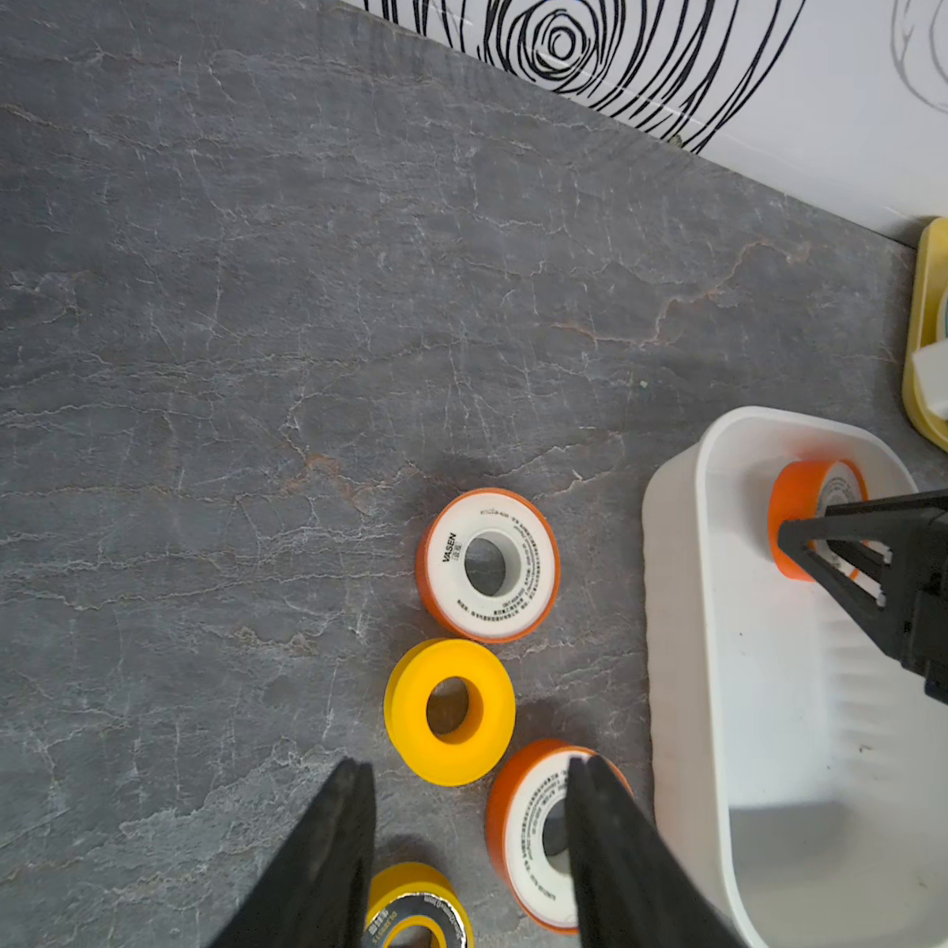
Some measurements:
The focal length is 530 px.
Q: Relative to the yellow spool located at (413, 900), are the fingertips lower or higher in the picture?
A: higher
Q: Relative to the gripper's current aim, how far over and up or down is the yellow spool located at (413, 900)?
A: left: 2.4 cm, down: 16.2 cm
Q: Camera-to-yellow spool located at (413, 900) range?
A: 22.4 cm
